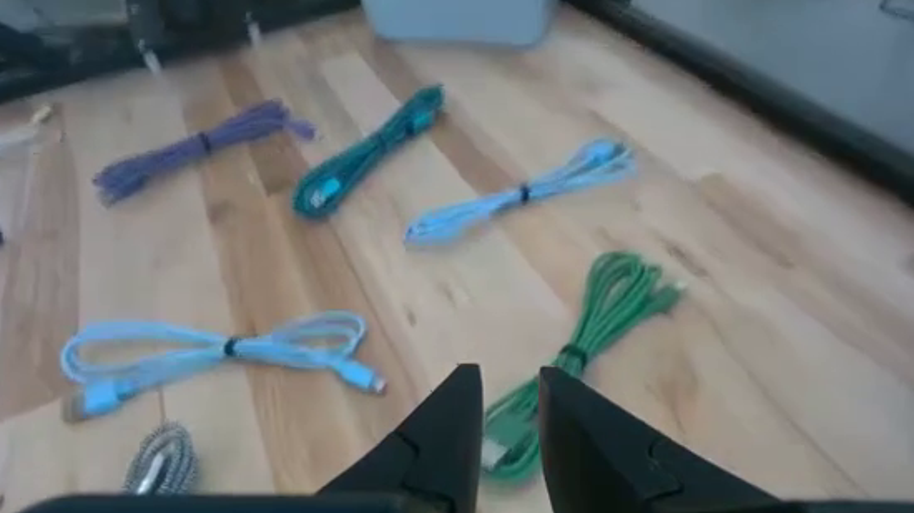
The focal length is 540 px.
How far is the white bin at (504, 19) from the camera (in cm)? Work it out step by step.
Physical size: about 17.8 cm
Opposite edges: (369, 19), (549, 19)
Apparent size = 549 - 369 = 180 px
Depth = focal length * physical size / apparent size = 540 * 17.8 / 180 = 53.4 cm
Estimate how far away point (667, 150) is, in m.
0.397
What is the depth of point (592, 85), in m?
0.466
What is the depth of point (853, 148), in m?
0.362
